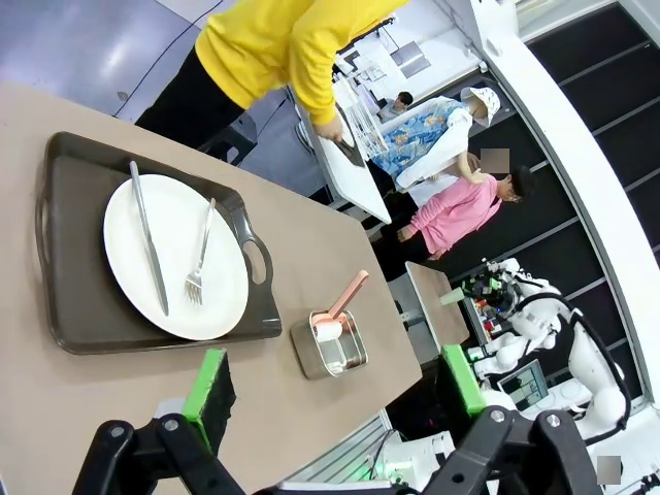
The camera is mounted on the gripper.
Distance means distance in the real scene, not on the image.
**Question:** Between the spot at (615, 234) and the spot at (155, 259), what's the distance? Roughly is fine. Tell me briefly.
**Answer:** Best guess: 4.8 m.

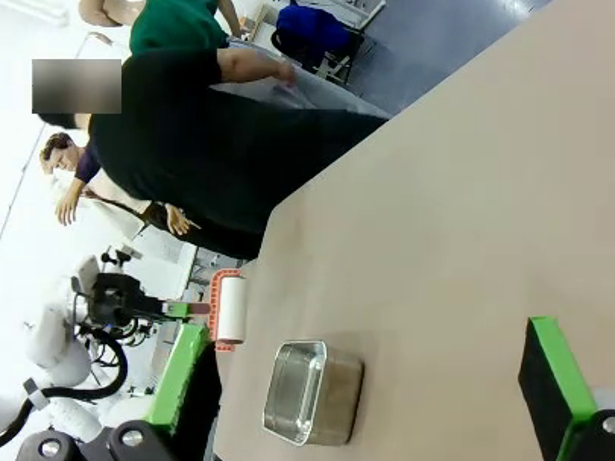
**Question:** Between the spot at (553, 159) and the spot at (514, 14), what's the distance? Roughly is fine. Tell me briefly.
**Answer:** Best guess: 1.9 m.

